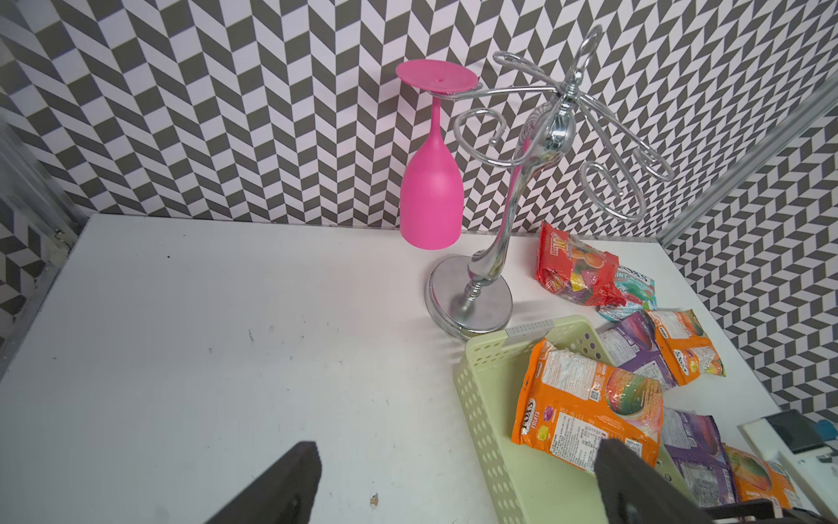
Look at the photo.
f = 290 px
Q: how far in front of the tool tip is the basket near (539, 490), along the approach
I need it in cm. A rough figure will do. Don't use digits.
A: Fifteen centimetres
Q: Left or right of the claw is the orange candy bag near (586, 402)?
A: Right
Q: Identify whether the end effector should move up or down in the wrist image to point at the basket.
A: Down
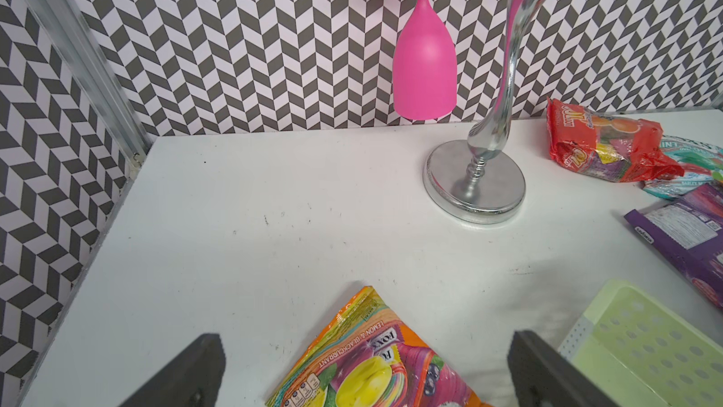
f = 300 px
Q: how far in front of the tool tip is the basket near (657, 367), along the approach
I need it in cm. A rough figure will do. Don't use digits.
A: Ten centimetres
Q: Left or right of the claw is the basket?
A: Right
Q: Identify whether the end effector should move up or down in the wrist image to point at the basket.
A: Down
